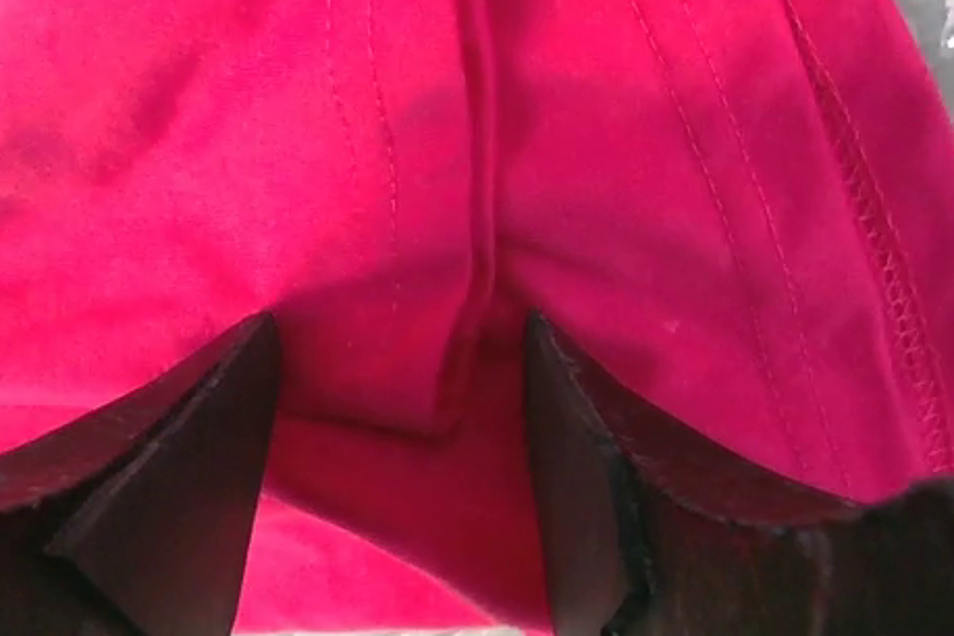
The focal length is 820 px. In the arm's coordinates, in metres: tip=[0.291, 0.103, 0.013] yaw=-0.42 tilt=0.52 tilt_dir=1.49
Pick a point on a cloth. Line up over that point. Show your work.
Cloth: pixel (412, 42)
Going straight down, the gripper lands at: (397, 337)
Gap right in the picture ~ 0.005 m
Gap up in the picture ~ 0.054 m
Picture right, in the arm's axes = (cos(yaw), sin(yaw)) = (cos(-0.42), sin(-0.42)) = (0.913, -0.408)
Picture up, in the arm's axes = (-sin(yaw), cos(yaw)) = (0.408, 0.913)
Move = gap right * picture right + gap up * picture up = 0.005 * (0.913, -0.408) + 0.054 * (0.408, 0.913) = (0.027, 0.047) m
Goal = tip + move = (0.291, 0.103) + (0.027, 0.047) = (0.318, 0.150) m
Distance to move = sqrt(0.027**2 + 0.047**2) = 0.054 m
Lined up before the move (within 0.02 m)? 0.054 >= 0.02, so no
